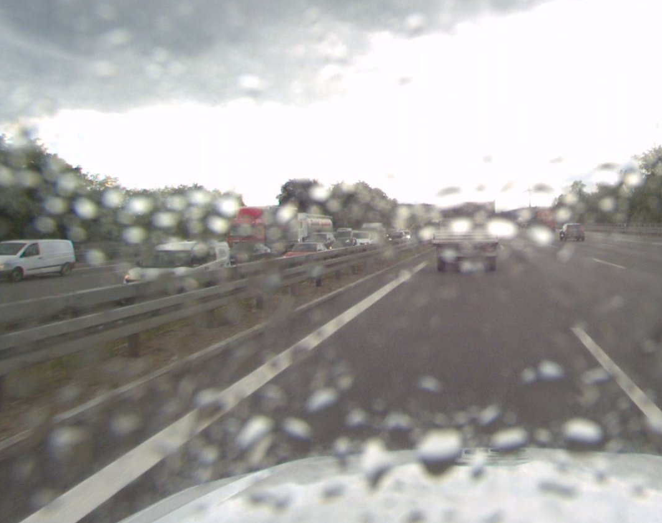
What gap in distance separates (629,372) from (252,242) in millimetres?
44306

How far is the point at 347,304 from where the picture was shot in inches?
476

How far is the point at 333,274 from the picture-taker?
59.9ft

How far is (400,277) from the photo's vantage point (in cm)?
1767

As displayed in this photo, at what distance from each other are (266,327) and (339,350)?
2.07m

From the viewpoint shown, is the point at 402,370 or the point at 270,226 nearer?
the point at 402,370

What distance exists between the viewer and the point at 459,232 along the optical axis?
16964 millimetres

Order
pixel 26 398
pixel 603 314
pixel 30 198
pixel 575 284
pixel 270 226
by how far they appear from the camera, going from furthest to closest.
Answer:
pixel 30 198
pixel 270 226
pixel 575 284
pixel 603 314
pixel 26 398

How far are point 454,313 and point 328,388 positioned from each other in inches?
182

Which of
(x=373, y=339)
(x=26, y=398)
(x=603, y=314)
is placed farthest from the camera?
(x=603, y=314)

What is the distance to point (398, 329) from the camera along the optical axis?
880cm

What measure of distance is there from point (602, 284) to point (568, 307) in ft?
13.9

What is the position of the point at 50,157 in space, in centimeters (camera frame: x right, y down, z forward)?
(-2486, -975, 6325)

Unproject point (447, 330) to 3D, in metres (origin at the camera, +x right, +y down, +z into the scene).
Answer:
(1.72, 0.97, 8.55)

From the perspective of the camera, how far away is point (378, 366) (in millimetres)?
6621

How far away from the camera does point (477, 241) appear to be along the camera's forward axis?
16.9 metres

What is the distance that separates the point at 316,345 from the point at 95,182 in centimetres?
6238

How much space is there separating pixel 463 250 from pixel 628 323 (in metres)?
11.6

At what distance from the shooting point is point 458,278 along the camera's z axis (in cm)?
1659

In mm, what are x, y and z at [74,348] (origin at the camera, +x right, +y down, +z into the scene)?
(-2225, 763, 6306)

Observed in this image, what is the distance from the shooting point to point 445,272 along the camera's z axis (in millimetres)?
17358

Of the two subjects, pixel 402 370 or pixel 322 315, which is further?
pixel 322 315

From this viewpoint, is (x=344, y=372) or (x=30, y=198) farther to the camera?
(x=30, y=198)
